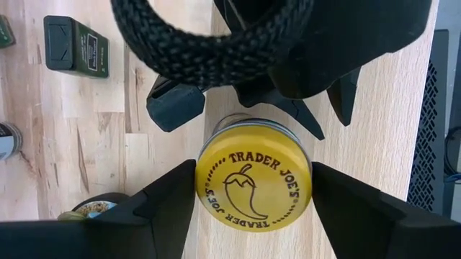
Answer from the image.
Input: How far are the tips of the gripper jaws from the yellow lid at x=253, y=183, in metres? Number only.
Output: 0.017
